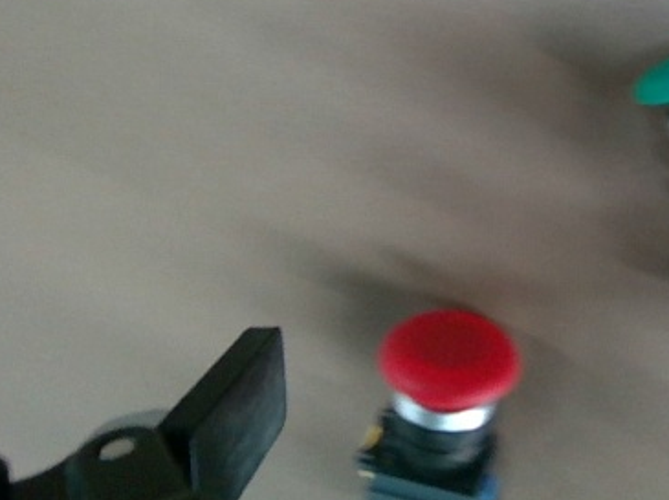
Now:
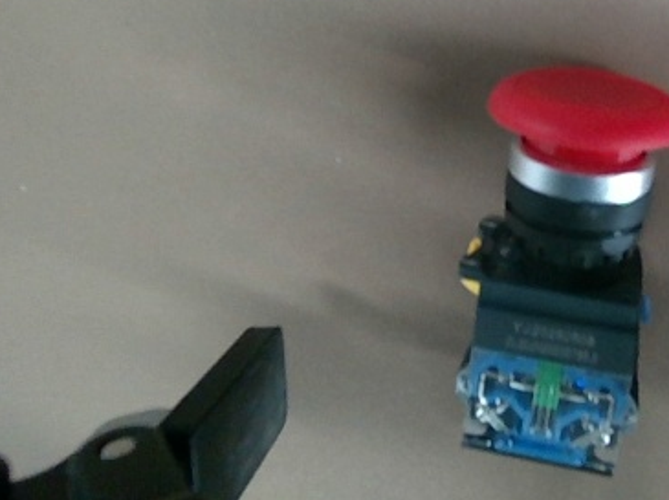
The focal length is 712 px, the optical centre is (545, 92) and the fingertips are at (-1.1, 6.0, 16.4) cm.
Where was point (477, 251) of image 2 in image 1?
[375, 445]
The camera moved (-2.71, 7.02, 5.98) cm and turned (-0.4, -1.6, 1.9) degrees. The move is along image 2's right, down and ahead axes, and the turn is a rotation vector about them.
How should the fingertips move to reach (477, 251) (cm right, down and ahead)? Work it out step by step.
Same point in image 1: (375, 445)
Lens distortion: small
Corrected for the turn = (375, 445) rotated by (0.4, 1.6, -1.9) degrees = (408, 442)
Parallax in y = 442 - 251 = 191 px
Pixels from centre = 442 - 92 = 350 px
Depth = (focal length * move down - pixels from centre * move ahead) / parallax = (712 * 7.02 - 350 * 5.98) / 191 = (4998.24 - 2093) / 191 = 2905.24 / 191 = 15.2 cm
Right of the camera = (x - centre x) * depth / focal length = (477 - 545) * 15.2 / 712 = -1.5 cm
Down from the camera = (y - centre y) * depth / focal length = (251 - 92) * 15.2 / 712 = 3.4 cm
Offset = (right, down, depth) - fingertips = (-1.5, 3.4, 15.2) - (-1.1, 6.0, 16.4) = (-0.4, -2.6, -1.2) cm
Would closing now pinch that exact spot? no
